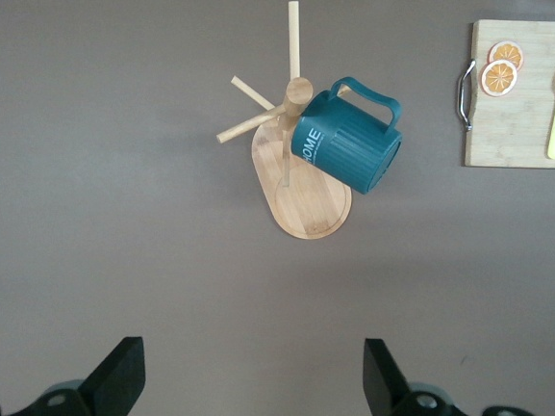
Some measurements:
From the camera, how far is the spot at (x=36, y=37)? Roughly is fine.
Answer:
601 millimeters
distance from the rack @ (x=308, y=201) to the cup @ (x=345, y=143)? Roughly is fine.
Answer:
254 millimeters
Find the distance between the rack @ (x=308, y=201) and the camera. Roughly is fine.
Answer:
629 millimeters
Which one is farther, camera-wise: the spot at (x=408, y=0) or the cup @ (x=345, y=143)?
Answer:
the spot at (x=408, y=0)
